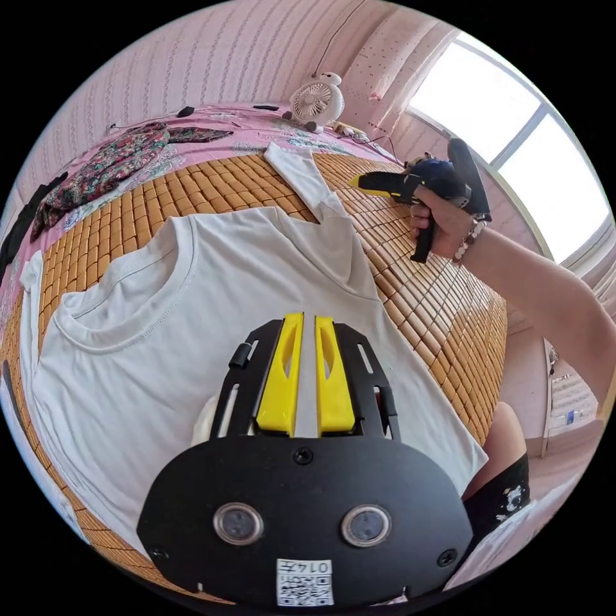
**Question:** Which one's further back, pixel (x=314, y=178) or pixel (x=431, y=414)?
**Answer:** pixel (x=314, y=178)

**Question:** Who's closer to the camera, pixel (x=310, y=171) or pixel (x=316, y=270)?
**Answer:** pixel (x=316, y=270)

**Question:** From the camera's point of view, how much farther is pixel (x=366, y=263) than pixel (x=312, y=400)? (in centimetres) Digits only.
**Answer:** 8.8

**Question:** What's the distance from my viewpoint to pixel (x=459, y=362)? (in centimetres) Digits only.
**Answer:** 24.7

